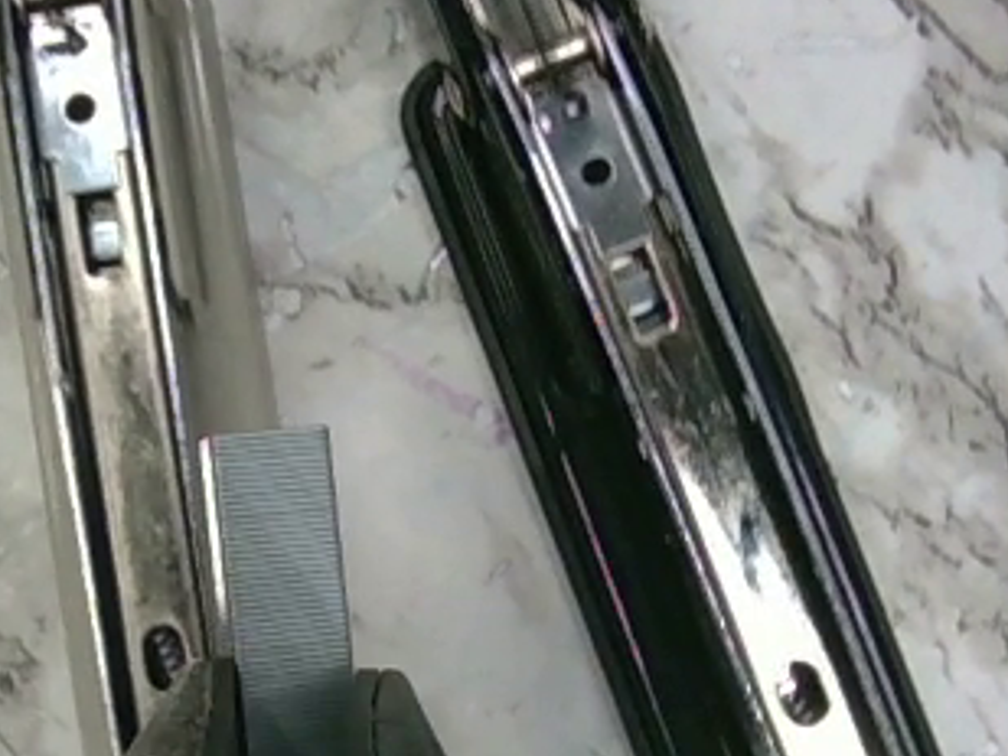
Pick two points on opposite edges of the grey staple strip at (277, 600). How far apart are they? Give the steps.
Actual span ≈ 1.3 cm
Edge pixels: (222, 606), (342, 593)
Apparent span = √((342 - 222)² + (606 - 593)²) = 121 px
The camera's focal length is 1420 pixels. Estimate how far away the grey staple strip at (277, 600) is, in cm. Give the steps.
Depth = focal length · actual span / apparent span = 1420 · 1.3 / 121 = 15.3 cm
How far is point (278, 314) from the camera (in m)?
0.207
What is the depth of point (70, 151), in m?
0.179
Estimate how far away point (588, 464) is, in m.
0.190
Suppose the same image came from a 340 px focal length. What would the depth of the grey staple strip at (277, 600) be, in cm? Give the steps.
Depth = focal length · actual span / apparent span = 340 · 1.3 / 121 = 3.7 cm
